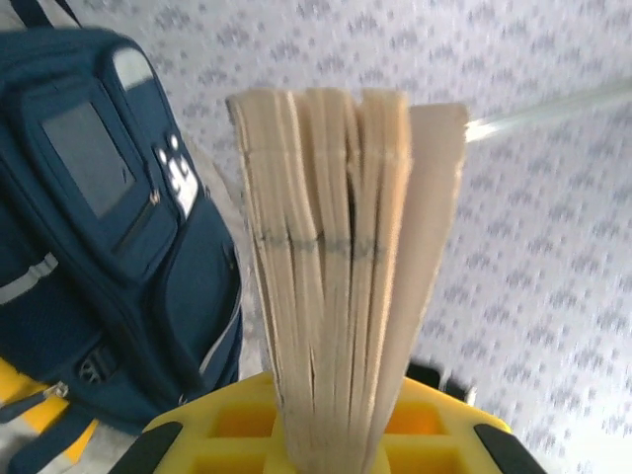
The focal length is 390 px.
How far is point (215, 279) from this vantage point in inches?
19.56

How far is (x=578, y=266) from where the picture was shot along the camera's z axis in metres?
0.778

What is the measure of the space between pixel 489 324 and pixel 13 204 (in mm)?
788

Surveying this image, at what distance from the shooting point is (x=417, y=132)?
0.161 feet

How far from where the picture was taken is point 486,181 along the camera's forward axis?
2.888ft

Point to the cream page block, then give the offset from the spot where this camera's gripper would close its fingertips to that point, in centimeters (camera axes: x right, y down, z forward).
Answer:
[331, 257], offset (0.0, -3.2, -4.2)

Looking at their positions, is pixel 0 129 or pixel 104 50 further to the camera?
pixel 104 50

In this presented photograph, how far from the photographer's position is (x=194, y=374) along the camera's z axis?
0.390 metres

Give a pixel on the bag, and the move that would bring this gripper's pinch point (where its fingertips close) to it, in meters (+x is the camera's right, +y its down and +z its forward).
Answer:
(69, 286), offset (-0.192, 0.002, 0.198)

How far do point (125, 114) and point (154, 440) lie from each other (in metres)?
0.386

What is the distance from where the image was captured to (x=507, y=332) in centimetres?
77.2

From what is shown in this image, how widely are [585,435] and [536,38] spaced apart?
2.383 feet

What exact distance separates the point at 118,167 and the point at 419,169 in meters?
0.360

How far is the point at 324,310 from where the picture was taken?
5.3 centimetres

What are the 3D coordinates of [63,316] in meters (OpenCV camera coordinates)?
(-0.193, 0.059, 0.288)

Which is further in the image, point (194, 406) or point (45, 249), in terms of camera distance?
point (45, 249)

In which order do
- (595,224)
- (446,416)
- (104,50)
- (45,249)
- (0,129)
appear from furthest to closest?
(595,224) → (104,50) → (45,249) → (0,129) → (446,416)

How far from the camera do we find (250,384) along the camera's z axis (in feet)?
0.247

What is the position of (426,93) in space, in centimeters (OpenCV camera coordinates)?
(21.5, -29.5, 78.8)
